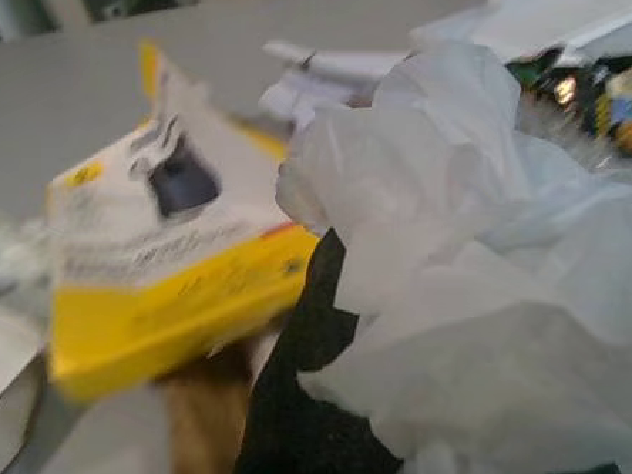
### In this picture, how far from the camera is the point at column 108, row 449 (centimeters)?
19.4 centimeters

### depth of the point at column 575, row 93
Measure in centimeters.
24.0 centimeters

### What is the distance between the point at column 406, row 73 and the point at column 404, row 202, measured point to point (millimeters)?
23 millimeters

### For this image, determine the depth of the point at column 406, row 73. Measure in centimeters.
7.8 centimeters

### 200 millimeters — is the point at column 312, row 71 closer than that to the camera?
No

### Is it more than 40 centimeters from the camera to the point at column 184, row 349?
No

